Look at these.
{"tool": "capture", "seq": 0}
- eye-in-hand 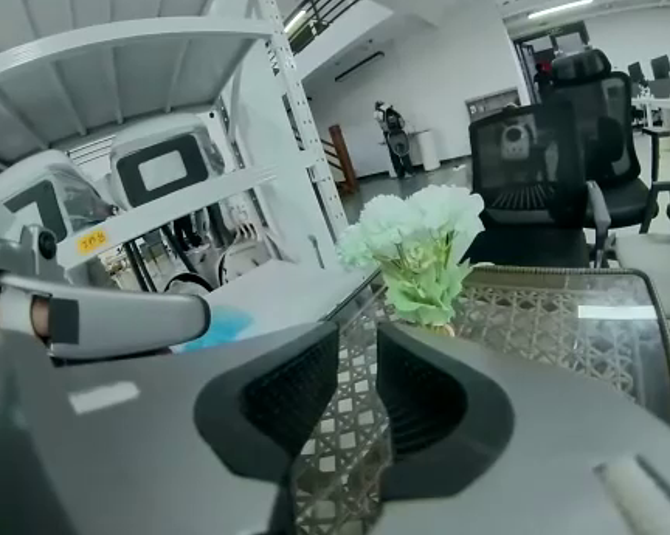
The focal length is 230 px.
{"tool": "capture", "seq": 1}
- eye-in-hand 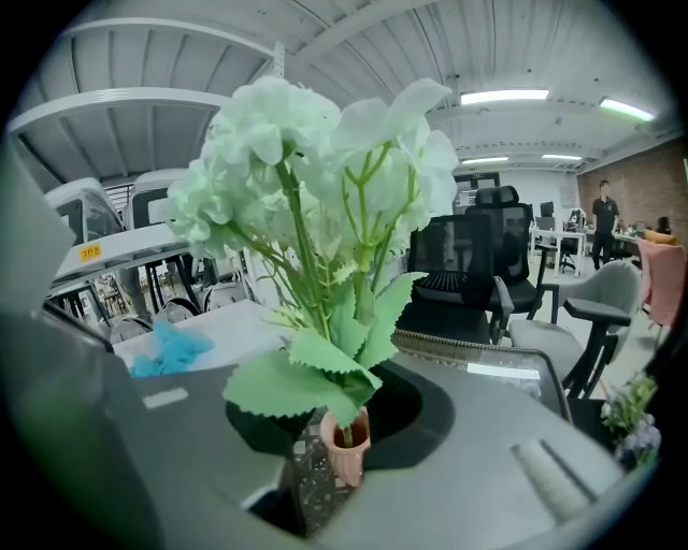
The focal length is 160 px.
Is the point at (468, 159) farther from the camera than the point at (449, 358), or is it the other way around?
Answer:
The point at (468, 159)
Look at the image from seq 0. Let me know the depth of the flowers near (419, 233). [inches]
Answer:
Roughly 7.4 inches
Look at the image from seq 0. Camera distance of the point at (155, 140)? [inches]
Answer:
Roughly 19.4 inches
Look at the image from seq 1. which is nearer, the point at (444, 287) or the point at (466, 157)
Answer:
The point at (444, 287)
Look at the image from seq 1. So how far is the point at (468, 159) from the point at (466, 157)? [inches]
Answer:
Roughly 3.1 inches
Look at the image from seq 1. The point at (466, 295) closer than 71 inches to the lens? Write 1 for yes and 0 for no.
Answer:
1
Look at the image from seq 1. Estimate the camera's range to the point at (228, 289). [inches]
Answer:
Roughly 36.2 inches
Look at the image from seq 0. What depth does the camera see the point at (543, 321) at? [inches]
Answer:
Roughly 12.1 inches
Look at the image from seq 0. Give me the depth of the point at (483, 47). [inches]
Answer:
Roughly 82.0 inches
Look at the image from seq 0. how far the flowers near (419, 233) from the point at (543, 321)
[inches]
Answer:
Roughly 12.7 inches
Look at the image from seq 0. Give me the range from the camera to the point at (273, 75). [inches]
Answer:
Roughly 34.8 inches
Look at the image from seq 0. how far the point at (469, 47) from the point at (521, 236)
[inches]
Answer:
Roughly 145.2 inches
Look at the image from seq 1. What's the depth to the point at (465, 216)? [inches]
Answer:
Roughly 29.6 inches
